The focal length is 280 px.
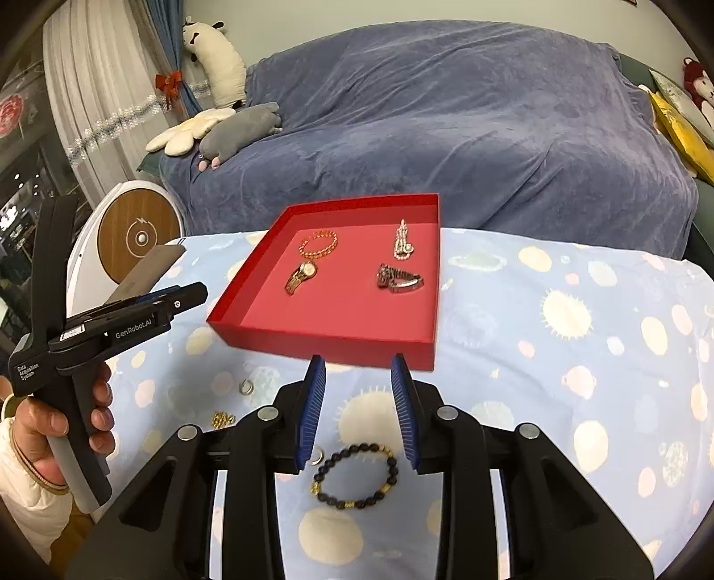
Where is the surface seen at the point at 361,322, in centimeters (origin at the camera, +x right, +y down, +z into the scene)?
(0.4, 3.5, 29.0)

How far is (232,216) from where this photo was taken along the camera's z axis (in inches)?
40.38

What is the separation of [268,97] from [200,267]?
1.296 m

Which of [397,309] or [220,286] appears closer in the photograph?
[397,309]

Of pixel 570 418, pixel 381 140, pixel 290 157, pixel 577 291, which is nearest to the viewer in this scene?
pixel 570 418

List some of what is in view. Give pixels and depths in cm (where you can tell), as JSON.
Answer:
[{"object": "blue-covered sofa", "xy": [445, 112], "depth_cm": 82.7}, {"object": "gold bracelet", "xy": [319, 244]}, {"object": "red tray", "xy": [321, 346], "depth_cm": 23.8}, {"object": "gold chain", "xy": [222, 419]}, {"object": "dark bead bracelet", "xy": [354, 477]}, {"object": "silver watch", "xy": [399, 278], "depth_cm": 31.6}]

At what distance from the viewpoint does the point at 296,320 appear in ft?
1.023

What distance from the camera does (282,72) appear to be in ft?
3.672

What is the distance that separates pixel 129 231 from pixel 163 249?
617mm

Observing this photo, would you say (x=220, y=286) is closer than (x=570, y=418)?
No

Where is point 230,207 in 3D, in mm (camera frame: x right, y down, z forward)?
(-517, -334, 1003)

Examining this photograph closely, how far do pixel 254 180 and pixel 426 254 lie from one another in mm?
814

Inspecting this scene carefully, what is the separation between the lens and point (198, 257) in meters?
0.473

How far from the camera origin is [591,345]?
19.9cm

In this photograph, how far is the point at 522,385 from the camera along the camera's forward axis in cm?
19.9

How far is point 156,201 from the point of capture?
37.41 inches

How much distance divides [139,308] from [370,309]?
227 mm

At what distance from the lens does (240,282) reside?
32.6 centimetres
